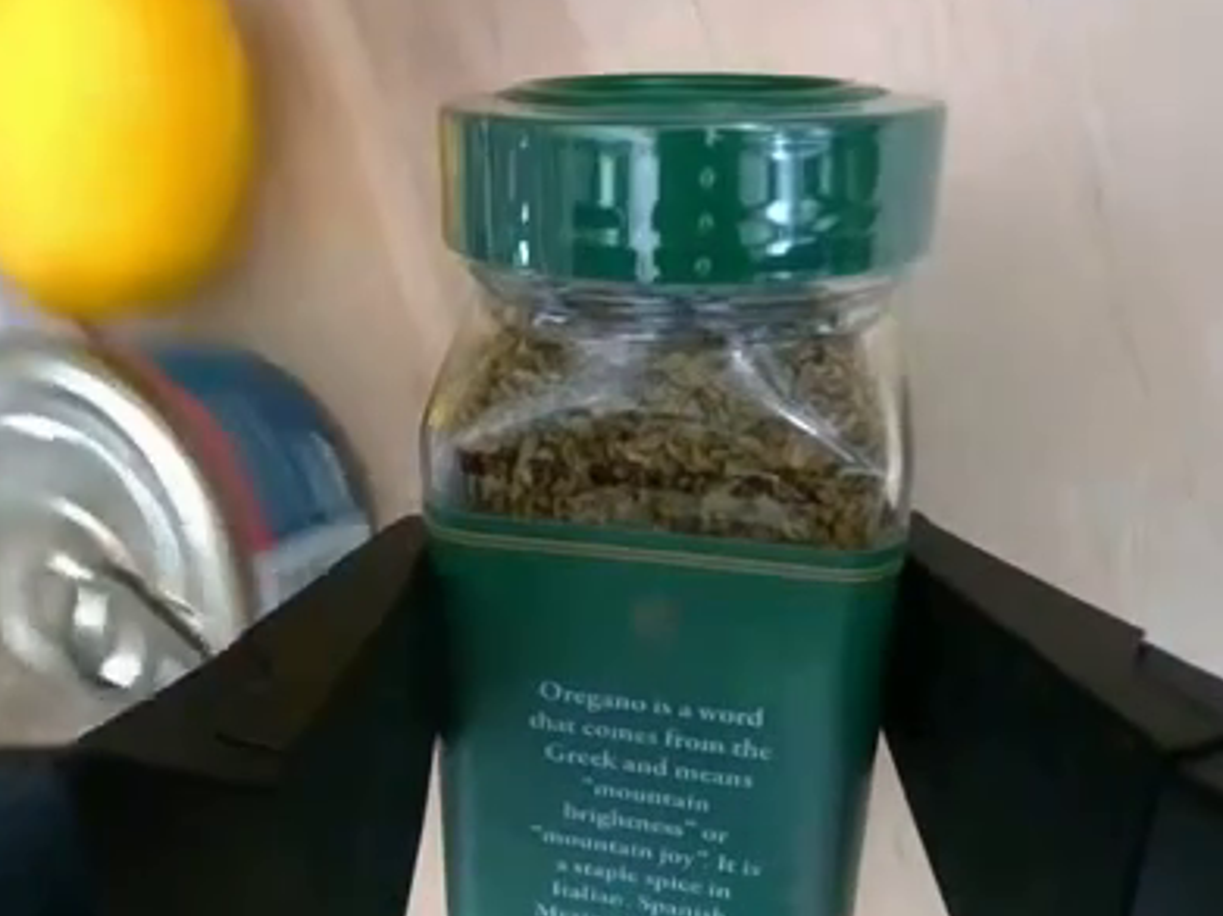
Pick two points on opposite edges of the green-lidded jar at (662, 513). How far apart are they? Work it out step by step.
Real span ≈ 4.2 cm
Edge pixels: (422, 497), (906, 531)
Apparent span = √((906 − 422)² + (531 − 497)²) = 485 px
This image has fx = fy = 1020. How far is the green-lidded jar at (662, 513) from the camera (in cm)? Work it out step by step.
Depth = focal length × real span / apparent span = 1020 × 4.2 / 485 = 8.8 cm
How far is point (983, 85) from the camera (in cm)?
14.1
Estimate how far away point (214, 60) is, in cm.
15.7
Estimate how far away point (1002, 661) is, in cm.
7.4
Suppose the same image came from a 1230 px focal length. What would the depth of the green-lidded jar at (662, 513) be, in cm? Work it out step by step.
Depth = focal length × real span / apparent span = 1230 × 4.2 / 485 = 10.7 cm
